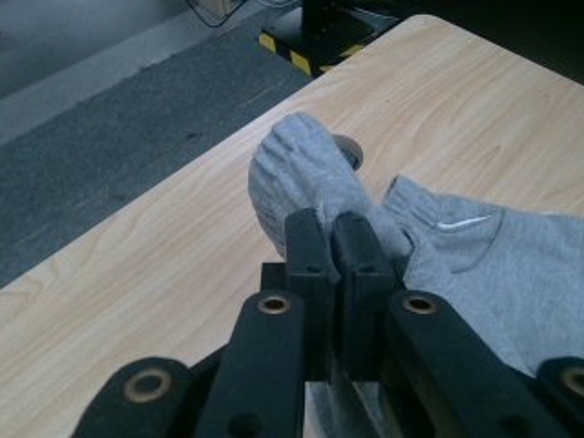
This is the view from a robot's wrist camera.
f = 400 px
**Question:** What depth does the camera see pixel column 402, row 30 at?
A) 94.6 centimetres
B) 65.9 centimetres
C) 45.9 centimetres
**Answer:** C)

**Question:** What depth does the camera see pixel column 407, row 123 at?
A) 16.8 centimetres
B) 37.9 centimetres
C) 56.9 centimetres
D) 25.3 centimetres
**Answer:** B)

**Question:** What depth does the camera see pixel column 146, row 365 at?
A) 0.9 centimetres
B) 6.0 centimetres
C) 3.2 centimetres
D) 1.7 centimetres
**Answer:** B)

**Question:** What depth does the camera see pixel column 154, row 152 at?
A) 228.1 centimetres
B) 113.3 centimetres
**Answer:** B)

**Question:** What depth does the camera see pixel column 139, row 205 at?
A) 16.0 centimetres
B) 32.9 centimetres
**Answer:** B)

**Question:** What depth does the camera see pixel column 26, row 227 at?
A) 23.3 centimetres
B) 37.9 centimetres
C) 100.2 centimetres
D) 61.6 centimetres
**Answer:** C)

